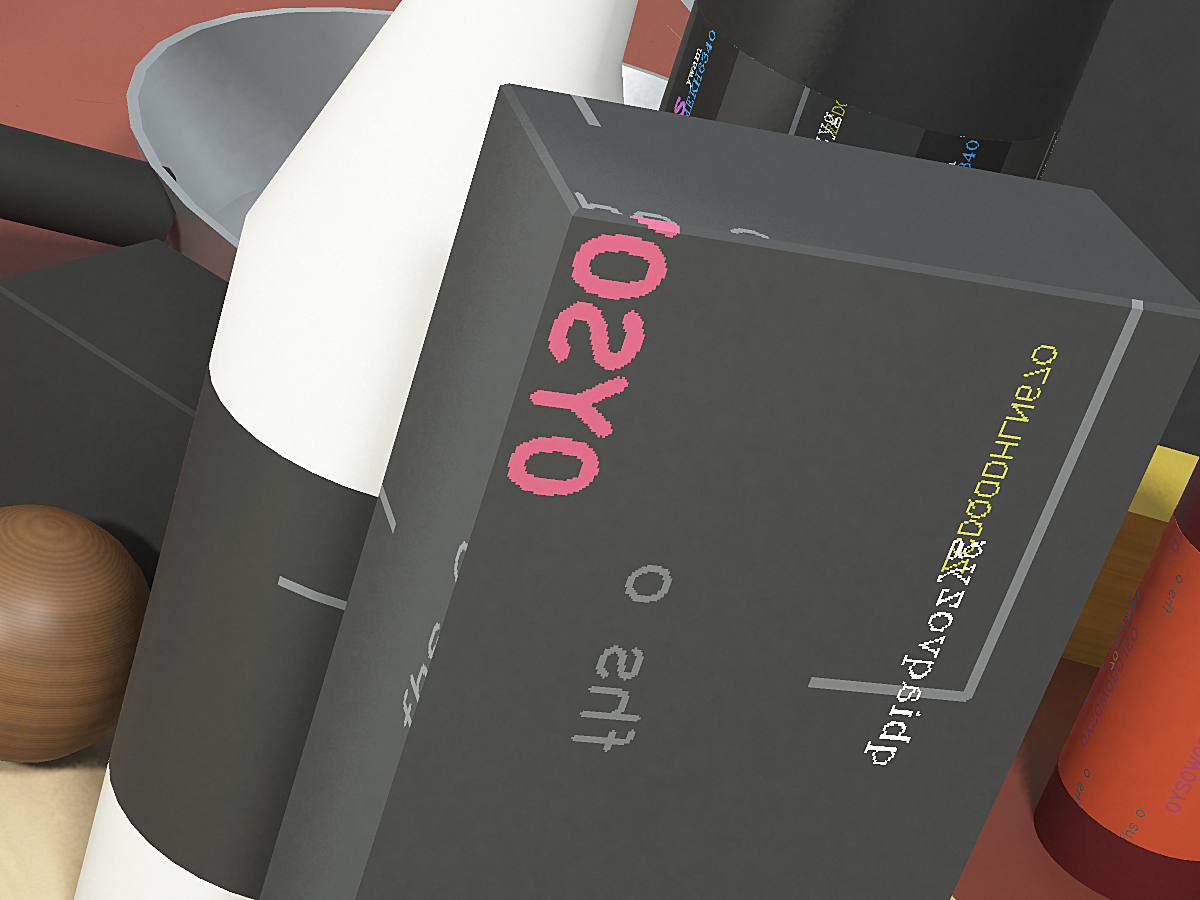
What's the distance from my viewpoint to pixel (870, 870)? Tell me briefly. -> Somewhere near 13.4 inches.
quick q: pixel (327, 67) under 61 inches from the cam? (yes/no) -> Yes.
Identify the one closer to the camera: pixel (523, 467) or pixel (174, 302). Tell me briefly. -> It's pixel (523, 467).
Is it the case that pixel (707, 50) is closer to the camera than pixel (335, 604)? (yes/no) -> No.
What's the distance to pixel (435, 354) from the camera position? Tell me briefly. -> I'd estimate 12.4 inches.
